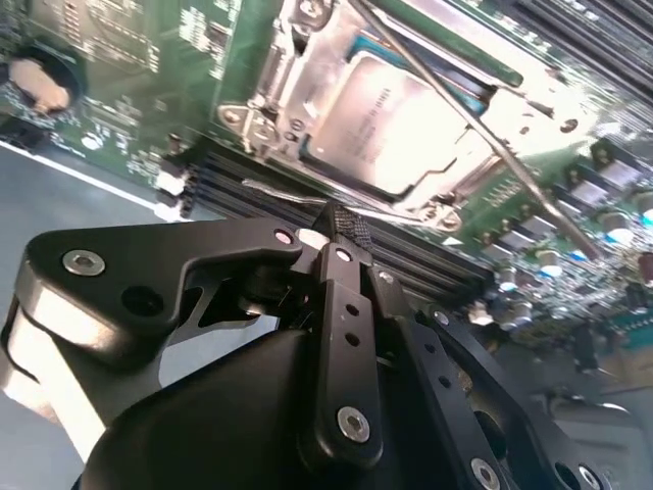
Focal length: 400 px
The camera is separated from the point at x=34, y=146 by 167 mm.
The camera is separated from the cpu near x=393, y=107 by 120 mm.
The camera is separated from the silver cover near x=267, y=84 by 125 mm.
